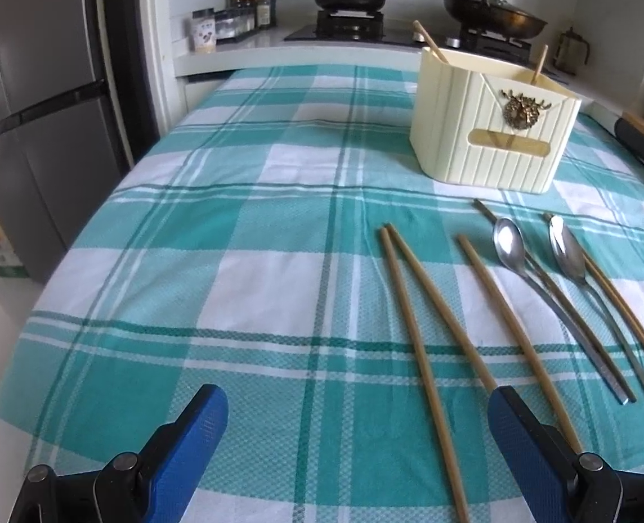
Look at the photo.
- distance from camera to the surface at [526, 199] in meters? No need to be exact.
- roughly 0.33 metres
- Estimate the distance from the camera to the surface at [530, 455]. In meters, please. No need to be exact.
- roughly 0.07 metres
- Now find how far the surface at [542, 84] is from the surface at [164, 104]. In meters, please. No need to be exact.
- roughly 0.76 metres
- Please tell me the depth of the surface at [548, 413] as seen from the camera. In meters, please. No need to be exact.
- roughly 0.16 metres
